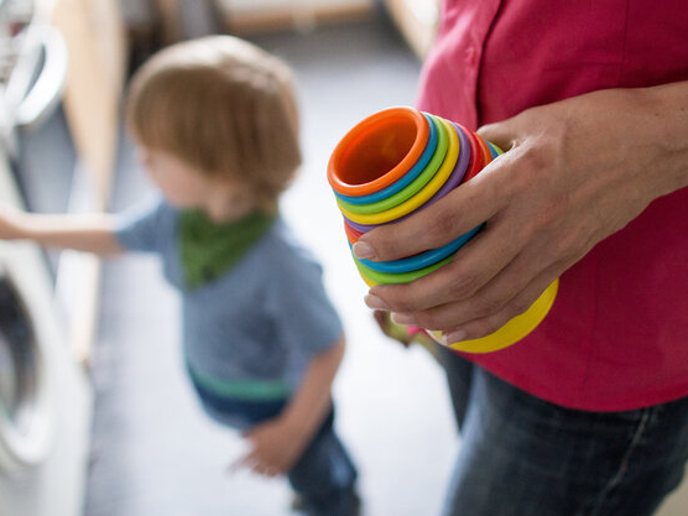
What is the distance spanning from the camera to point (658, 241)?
561 mm

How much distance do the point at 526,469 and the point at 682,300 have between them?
227 millimetres

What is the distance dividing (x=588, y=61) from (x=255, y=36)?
3.60 meters

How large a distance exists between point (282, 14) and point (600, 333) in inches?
144

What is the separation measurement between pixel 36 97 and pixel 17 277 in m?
0.41

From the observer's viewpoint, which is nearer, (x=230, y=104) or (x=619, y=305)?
(x=619, y=305)

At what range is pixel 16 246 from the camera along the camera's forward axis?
1319mm

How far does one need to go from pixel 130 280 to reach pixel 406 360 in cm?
96

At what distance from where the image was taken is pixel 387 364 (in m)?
1.95

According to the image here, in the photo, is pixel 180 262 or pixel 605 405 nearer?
pixel 605 405

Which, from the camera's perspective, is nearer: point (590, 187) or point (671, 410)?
point (590, 187)

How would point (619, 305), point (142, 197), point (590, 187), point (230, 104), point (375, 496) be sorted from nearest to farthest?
point (590, 187) < point (619, 305) < point (230, 104) < point (375, 496) < point (142, 197)

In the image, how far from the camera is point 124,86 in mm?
3367

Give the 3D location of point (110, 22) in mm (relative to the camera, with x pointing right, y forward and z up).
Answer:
(-972, 3045, 984)

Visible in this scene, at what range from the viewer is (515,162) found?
0.44m

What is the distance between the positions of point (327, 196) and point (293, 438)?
63.0 inches

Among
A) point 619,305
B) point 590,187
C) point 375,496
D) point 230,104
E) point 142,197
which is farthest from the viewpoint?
point 142,197

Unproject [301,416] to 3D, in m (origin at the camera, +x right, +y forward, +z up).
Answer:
(-0.06, 1.08, -0.24)

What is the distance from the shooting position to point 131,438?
1.79 m

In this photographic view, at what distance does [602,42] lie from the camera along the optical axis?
496 mm

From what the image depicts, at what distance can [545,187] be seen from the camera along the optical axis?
44 centimetres

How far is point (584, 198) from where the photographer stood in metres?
0.46

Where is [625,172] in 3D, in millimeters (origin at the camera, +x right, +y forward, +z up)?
(189, 462, 57)
